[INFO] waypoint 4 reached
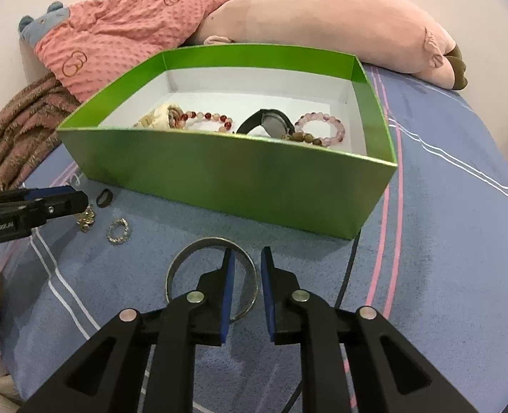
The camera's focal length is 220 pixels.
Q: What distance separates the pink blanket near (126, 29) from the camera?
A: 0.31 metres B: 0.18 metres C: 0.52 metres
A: A: 0.31 metres
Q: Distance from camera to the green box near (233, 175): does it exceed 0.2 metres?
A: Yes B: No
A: B: No
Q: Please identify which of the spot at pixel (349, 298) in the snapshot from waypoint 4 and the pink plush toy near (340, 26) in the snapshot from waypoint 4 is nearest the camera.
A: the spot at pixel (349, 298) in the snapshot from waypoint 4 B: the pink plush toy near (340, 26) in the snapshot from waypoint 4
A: A: the spot at pixel (349, 298) in the snapshot from waypoint 4
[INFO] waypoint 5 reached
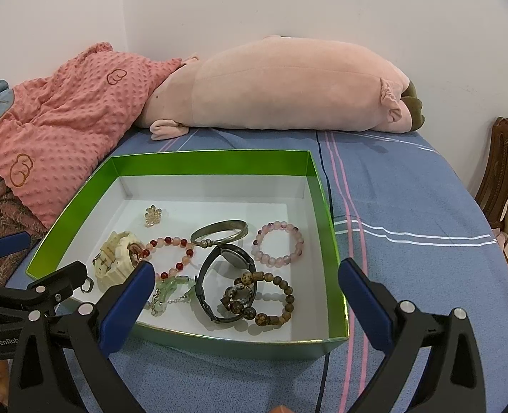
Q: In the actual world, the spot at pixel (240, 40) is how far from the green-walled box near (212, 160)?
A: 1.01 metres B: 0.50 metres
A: B: 0.50 metres
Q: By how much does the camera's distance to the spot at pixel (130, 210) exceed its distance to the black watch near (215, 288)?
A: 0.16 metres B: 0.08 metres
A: B: 0.08 metres
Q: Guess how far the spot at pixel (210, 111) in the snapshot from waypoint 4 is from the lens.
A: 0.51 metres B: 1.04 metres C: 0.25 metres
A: C: 0.25 metres
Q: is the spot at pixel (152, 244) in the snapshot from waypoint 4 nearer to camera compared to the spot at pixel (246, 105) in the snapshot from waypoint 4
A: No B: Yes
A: B: Yes
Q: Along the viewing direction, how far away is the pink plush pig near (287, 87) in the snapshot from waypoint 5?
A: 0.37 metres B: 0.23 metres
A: A: 0.37 metres
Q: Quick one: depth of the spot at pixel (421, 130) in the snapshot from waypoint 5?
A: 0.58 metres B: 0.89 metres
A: A: 0.58 metres
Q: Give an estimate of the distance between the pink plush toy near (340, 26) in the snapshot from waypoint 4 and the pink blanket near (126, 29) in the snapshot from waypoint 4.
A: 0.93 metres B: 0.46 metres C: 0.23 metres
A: B: 0.46 metres
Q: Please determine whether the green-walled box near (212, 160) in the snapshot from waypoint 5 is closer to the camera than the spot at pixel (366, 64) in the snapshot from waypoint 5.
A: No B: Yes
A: B: Yes
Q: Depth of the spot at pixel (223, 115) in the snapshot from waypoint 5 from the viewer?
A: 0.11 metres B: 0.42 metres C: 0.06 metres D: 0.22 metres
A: B: 0.42 metres
